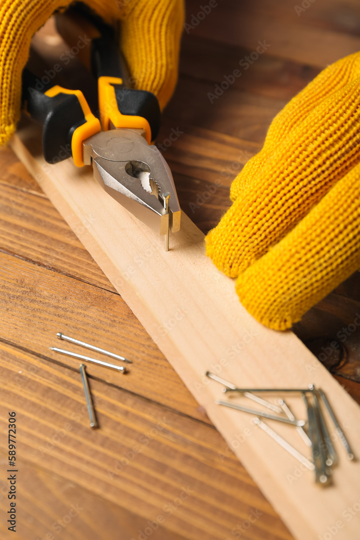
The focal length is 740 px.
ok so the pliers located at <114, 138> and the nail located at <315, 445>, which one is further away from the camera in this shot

The pliers.

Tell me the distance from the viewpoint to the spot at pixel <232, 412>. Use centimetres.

26.8 cm.

